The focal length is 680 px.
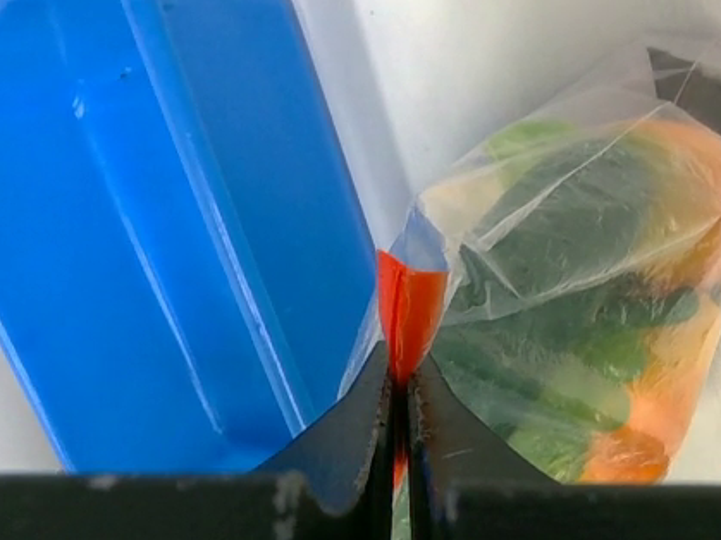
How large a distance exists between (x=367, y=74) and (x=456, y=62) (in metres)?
0.061

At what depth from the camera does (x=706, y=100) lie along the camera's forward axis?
11.50 inches

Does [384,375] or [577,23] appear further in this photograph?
[577,23]

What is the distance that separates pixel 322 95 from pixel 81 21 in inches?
6.07

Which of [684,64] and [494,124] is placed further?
[494,124]

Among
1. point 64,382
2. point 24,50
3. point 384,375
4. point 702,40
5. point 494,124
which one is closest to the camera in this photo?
point 384,375

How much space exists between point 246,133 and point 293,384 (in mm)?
130

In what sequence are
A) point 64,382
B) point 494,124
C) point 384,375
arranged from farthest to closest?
point 64,382
point 494,124
point 384,375

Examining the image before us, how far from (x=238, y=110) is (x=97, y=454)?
1.140 ft

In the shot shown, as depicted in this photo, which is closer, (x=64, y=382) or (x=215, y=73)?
(x=215, y=73)

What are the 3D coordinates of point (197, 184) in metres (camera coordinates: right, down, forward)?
(-0.076, -0.039, 0.322)

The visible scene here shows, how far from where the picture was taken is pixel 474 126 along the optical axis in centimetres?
37.1

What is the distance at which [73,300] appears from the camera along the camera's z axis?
557mm

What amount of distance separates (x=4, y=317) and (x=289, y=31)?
309 millimetres

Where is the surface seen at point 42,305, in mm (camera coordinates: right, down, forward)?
(-249, 28, 540)

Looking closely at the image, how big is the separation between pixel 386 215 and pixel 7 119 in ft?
1.000

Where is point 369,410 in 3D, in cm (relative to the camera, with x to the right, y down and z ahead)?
(0.2, 2.4, 11.4)

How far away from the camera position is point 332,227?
404 mm

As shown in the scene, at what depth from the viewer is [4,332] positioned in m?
0.521

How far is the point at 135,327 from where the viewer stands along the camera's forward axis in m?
0.589

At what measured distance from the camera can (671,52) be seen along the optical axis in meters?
0.299

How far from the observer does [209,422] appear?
621 millimetres

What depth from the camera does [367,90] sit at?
40.6 centimetres
